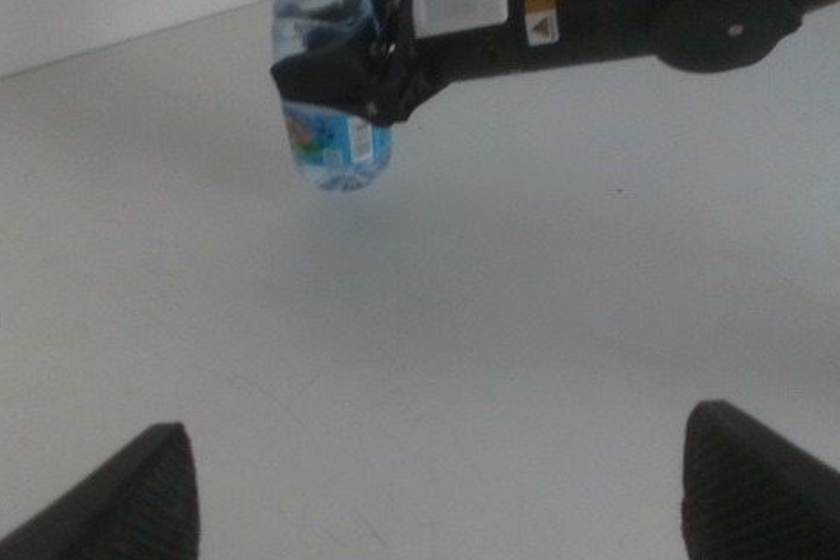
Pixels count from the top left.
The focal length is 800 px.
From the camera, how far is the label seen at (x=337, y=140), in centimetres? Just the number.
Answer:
46.3
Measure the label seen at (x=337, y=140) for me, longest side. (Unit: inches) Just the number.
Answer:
2.2
